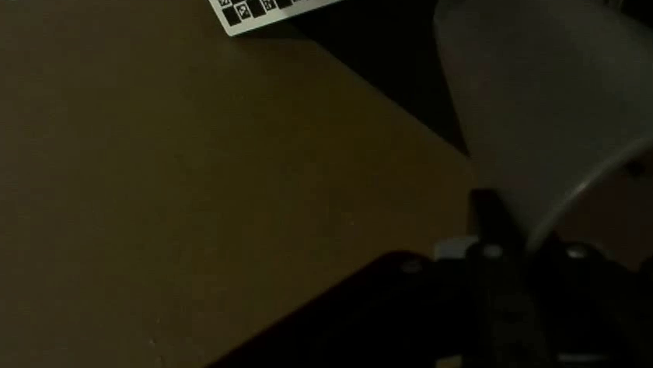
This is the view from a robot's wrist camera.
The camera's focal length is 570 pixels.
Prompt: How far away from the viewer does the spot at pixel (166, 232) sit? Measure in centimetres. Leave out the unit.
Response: 51.7

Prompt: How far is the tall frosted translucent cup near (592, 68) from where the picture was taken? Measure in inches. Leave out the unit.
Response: 5.7

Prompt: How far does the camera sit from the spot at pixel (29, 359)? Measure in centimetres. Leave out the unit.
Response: 44.4

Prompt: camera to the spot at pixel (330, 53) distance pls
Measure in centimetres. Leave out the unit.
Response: 64.4

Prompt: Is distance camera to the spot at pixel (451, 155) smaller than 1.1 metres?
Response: yes

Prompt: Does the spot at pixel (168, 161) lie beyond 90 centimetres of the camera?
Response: no

